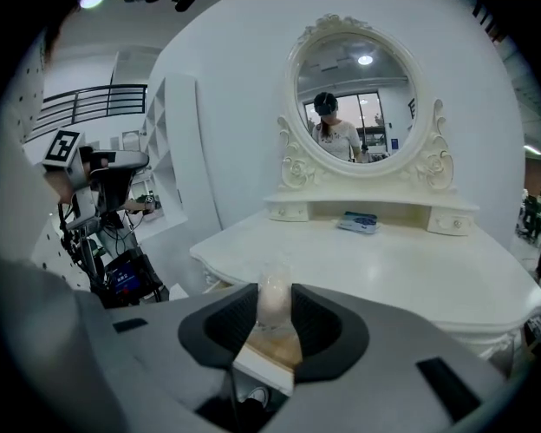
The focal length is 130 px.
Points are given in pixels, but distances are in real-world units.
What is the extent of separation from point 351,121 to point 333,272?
1.671 feet

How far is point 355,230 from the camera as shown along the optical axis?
0.33 m

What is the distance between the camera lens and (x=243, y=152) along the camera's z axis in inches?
27.20

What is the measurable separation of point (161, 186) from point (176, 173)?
2.258 ft

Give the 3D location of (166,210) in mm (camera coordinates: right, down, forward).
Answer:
(-1139, -70, 1217)

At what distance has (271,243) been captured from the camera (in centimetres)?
35.8

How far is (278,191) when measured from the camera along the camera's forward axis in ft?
2.01

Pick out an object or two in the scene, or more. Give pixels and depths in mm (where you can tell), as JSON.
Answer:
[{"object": "oval mirror", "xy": [357, 95]}, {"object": "bottle", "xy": [274, 300], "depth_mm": 97}]

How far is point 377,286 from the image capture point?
16.0 centimetres

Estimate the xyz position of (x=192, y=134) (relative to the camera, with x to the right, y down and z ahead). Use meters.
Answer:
(-0.569, -0.604, 0.793)

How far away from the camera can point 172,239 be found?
29.65 inches

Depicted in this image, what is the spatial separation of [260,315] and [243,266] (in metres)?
0.19

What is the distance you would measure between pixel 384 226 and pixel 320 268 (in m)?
0.27

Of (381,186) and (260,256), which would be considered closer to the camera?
(260,256)

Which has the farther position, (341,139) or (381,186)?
(341,139)

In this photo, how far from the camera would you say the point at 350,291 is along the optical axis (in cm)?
17.0

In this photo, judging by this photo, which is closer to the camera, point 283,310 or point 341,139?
point 283,310

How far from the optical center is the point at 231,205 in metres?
0.91
